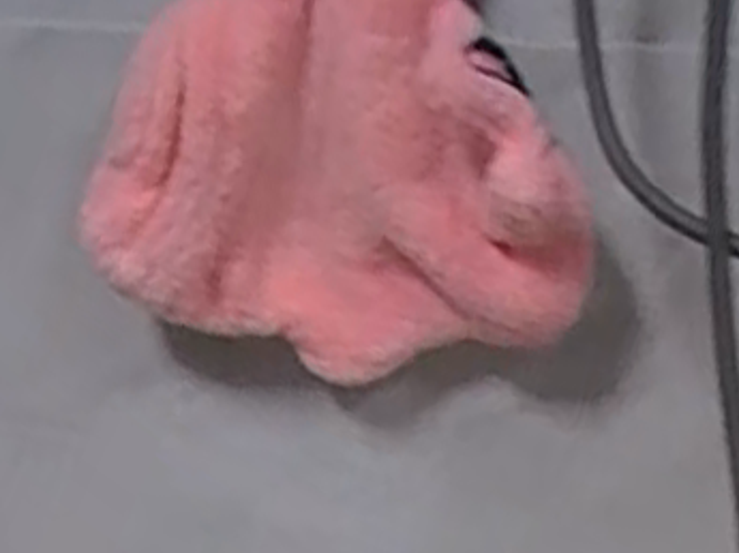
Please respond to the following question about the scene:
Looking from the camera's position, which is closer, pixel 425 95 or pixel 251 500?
pixel 425 95

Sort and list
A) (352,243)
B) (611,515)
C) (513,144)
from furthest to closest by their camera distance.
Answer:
(611,515) → (352,243) → (513,144)

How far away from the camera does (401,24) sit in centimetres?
45.9

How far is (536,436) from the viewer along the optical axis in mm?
538

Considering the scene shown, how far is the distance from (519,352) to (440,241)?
2.20 inches

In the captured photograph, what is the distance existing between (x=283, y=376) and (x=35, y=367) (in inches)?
4.23

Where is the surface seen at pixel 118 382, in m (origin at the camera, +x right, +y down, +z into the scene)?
(-0.104, 0.044, 0.574)

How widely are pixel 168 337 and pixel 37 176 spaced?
0.082 m

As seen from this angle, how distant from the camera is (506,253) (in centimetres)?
47.2

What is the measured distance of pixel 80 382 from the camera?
578mm

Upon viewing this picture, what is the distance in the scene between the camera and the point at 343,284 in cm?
50.5

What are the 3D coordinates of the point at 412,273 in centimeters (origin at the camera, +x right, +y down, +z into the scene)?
(1.5, -0.1, 49.6)

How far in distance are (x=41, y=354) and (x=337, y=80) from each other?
185 mm

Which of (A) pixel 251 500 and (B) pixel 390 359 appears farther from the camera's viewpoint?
(A) pixel 251 500

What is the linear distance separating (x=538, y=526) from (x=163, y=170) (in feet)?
0.675

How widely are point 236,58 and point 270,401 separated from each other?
0.512 ft

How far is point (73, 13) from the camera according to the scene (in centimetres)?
48.8

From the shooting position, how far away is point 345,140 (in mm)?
486

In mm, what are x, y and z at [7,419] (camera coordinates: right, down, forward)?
(-156, 61, 597)

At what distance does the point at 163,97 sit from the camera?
1.559 ft

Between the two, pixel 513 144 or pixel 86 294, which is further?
pixel 86 294

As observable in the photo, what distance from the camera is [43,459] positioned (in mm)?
597

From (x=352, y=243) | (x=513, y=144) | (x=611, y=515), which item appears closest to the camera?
(x=513, y=144)
